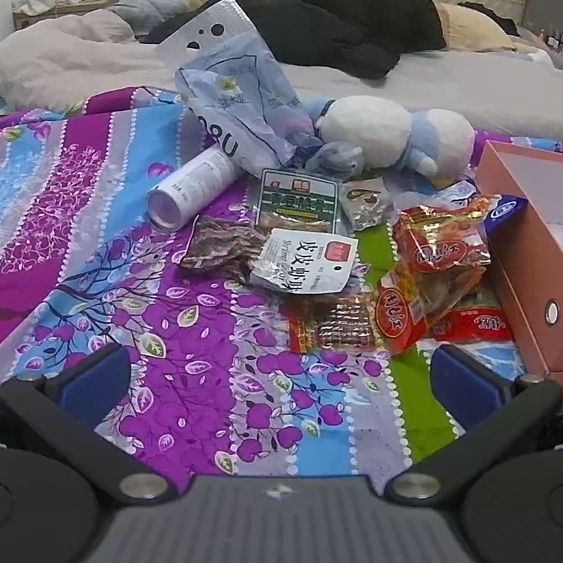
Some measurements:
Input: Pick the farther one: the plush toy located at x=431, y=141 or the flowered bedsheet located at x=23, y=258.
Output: plush toy
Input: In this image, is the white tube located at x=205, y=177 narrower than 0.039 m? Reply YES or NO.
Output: NO
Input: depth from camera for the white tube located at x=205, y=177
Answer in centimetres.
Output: 56.7
